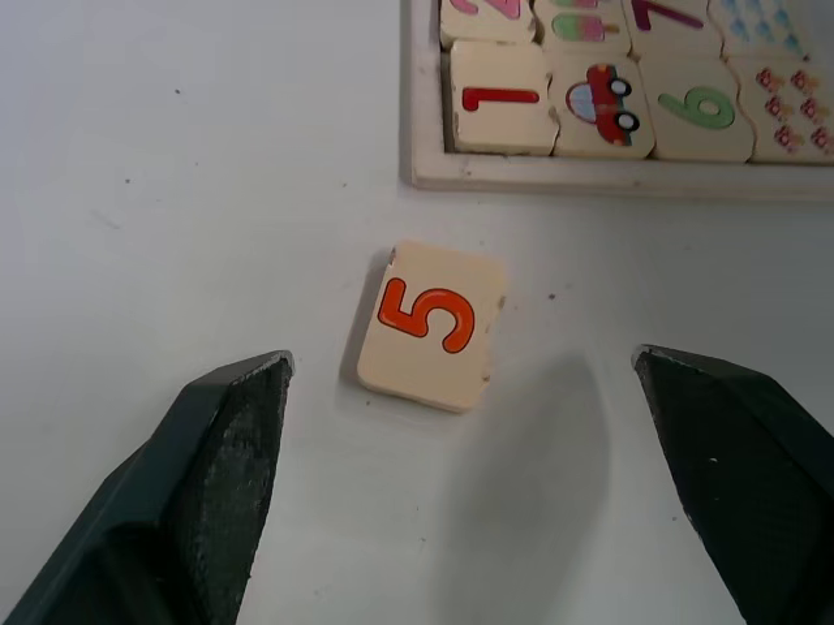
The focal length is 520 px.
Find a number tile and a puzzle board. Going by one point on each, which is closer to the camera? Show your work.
Number tile: at (424, 354), depth ≈ 11.1 cm
Puzzle board: at (684, 98), depth ≈ 14.3 cm
Depths: 11.1 < 14.3
Closer to the camera: number tile
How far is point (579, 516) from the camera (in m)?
0.10
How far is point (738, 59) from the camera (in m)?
0.15
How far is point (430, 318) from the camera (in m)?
0.11
